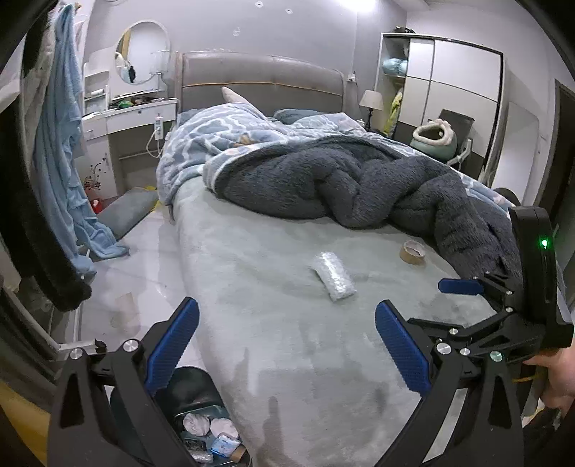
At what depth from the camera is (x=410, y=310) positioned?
259 mm

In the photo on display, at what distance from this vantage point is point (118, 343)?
53.3 centimetres

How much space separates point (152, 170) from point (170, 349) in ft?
5.916

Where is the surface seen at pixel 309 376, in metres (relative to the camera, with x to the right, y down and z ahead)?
(0.024, 0.139, 0.189)

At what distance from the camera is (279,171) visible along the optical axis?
0.390 meters

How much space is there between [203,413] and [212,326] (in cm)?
40.6

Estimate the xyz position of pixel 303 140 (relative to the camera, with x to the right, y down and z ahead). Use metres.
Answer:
(0.044, -0.236, 0.495)

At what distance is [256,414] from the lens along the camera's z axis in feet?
0.547

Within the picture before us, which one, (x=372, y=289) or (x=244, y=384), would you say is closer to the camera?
(x=244, y=384)

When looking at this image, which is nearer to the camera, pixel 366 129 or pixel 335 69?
pixel 335 69

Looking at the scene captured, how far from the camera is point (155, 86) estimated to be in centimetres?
109.7

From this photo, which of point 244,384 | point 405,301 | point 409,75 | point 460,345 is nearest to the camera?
point 460,345

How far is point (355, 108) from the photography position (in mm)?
2003

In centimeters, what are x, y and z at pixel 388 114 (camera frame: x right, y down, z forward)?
(126.7, -152.9, 219.8)

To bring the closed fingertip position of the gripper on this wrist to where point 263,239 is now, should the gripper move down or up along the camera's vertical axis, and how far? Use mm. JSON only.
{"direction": "up", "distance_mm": 32}

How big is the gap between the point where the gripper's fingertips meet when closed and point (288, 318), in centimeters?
13.2

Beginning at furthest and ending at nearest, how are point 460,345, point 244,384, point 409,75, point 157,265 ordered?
point 409,75, point 157,265, point 244,384, point 460,345

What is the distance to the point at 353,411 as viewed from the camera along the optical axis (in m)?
0.155

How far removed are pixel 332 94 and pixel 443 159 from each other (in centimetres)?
114.5

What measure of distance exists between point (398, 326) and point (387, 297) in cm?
21.7

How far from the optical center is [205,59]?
1.114 meters

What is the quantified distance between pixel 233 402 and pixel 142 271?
33.81 inches

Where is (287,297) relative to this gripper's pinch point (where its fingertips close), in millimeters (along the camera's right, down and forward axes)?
(3, 41, 143)

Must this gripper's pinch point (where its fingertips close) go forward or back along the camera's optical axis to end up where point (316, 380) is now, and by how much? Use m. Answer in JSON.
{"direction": "forward", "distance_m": 0.054}

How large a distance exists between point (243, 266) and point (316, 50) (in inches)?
86.70

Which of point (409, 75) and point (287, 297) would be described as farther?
point (409, 75)

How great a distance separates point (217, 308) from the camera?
0.889ft
